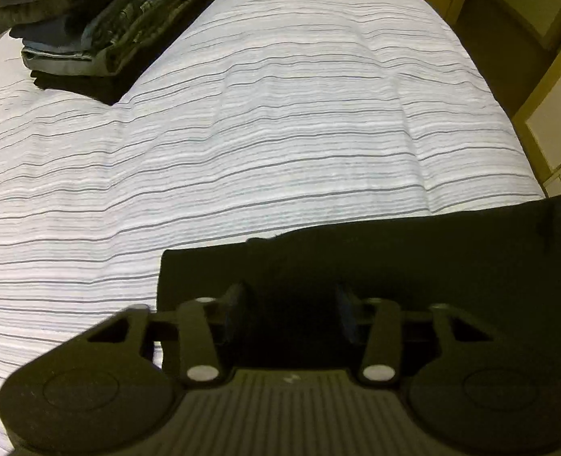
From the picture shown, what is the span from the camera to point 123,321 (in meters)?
0.084

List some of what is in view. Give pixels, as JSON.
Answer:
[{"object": "black garment", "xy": [418, 255]}, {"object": "white striped bed", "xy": [297, 118]}]

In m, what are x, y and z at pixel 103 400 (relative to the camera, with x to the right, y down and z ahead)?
(-0.039, 0.038, 0.048)

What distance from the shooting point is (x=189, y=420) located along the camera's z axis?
0.161 ft

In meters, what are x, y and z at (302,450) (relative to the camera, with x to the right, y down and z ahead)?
(0.003, 0.040, 0.043)

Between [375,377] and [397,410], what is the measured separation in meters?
0.010

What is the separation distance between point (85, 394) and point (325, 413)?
0.053 metres

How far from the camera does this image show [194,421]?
0.049m

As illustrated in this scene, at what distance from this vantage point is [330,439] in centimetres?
4.5

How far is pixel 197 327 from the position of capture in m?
0.083

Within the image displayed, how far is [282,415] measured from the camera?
52 mm

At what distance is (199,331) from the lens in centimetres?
8.1

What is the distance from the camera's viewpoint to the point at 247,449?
43 mm
